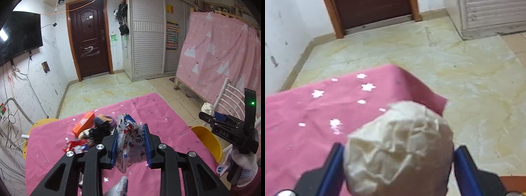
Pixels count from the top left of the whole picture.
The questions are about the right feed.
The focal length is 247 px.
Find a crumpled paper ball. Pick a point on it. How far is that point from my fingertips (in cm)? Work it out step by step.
Where the fingertips would meet: pixel (401, 160), depth: about 12.9 cm
Crumpled paper ball: pixel (399, 160), depth: about 9.1 cm
Ahead = object depth - fingertip depth = 9.1 - 12.9 = -3.8 cm
Right of the fingertips: about -0.1 cm
Down from the fingertips: about -1.1 cm
Distance = sqrt(ahead^2 + right^2 + down^2) = sqrt((-3.8)^2 + (-0.1)^2 + (-1.1)^2) = 4.0 cm
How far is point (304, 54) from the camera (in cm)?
226.3
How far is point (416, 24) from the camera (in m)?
2.328
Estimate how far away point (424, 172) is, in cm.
9.1
